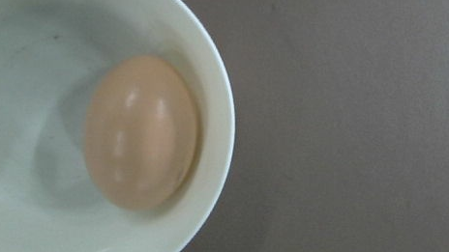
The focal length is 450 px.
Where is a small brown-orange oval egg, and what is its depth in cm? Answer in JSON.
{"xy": [151, 171], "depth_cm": 17.0}
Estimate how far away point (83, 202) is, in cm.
18.6
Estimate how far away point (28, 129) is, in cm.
18.4
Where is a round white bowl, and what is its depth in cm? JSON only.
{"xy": [22, 23], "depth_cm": 17.7}
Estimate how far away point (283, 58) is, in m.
0.210
